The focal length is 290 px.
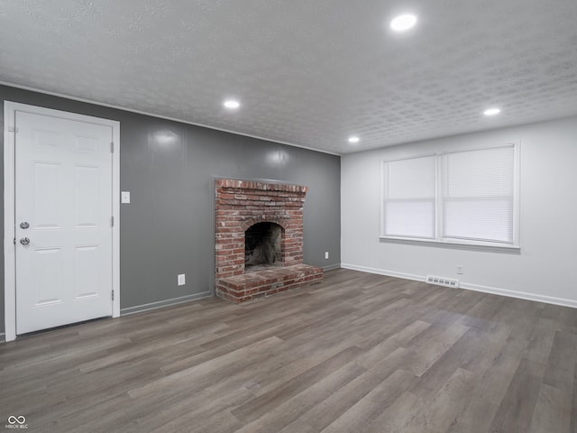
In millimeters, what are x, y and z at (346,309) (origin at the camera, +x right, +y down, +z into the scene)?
(695, 1114, 3480)

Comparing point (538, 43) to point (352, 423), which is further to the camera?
point (538, 43)

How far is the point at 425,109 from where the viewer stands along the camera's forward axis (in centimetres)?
329

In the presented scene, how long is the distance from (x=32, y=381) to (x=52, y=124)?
227 centimetres

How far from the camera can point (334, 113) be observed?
134 inches

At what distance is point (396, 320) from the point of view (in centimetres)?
315

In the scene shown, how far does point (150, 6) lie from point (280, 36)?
2.53ft

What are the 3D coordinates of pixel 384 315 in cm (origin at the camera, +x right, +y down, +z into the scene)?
(109, 112, 330)

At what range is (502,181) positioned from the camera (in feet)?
13.4

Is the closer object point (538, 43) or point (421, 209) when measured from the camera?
point (538, 43)

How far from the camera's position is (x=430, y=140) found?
4.74 meters

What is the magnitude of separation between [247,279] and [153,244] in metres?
1.28

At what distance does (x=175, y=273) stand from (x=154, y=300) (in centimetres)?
39

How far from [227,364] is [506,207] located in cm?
414

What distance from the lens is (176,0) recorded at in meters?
1.57

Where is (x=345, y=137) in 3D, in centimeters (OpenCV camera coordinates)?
(89, -123, 454)

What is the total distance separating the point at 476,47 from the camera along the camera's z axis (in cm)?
202

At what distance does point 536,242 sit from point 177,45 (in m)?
4.64

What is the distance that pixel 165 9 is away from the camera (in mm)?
1643

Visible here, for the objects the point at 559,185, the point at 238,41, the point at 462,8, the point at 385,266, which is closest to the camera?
the point at 462,8

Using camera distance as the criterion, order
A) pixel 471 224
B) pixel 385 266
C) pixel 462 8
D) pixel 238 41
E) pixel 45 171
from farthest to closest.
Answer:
pixel 385 266 > pixel 471 224 > pixel 45 171 > pixel 238 41 > pixel 462 8

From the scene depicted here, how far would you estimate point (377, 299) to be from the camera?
390cm

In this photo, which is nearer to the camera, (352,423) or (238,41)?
(352,423)
